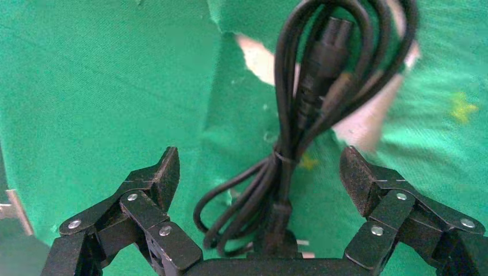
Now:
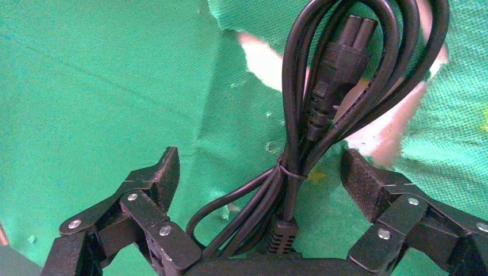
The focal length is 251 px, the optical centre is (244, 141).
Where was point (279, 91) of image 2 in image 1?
[273, 85]
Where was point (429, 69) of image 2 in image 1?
[404, 63]
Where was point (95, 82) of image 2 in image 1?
[110, 82]
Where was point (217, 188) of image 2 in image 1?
[220, 175]
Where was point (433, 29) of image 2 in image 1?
[405, 28]
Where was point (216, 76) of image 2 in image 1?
[217, 74]
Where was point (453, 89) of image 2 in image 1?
[426, 80]
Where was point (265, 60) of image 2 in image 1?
[260, 58]
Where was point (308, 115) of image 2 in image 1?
[298, 106]
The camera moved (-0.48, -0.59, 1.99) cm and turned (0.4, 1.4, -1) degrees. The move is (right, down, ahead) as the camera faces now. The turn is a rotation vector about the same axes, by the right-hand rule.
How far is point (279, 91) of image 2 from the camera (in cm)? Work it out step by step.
Match in image 1: (273, 85)
Lens distortion: small
Corrected for the turn = (273, 85) rotated by (-0.4, -1.4, 1) degrees = (268, 87)
Shift in x = 268 - 279 = -11 px
Pixels from centre = 268 - 244 = 24 px
Depth = (focal length · move right - pixels from centre · move ahead) / shift = (251 · (-0.48) - 24 · 1.99) / (-11) = (-120.48 - 47.76) / (-11) = -168.24 / (-11) = 15.3 cm
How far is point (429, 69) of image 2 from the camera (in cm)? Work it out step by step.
Match in image 1: (404, 63)
Lens distortion: small
Corrected for the turn = (404, 63) rotated by (-0.4, -1.4, 1) degrees = (396, 69)
Shift in x = 396 - 429 = -33 px
Pixels from centre = 396 - 244 = 152 px
Depth = (focal length · move right - pixels from centre · move ahead) / shift = (251 · (-0.48) - 152 · 1.99) / (-33) = (-120.48 - 302.48) / (-33) = -422.96 / (-33) = 12.8 cm
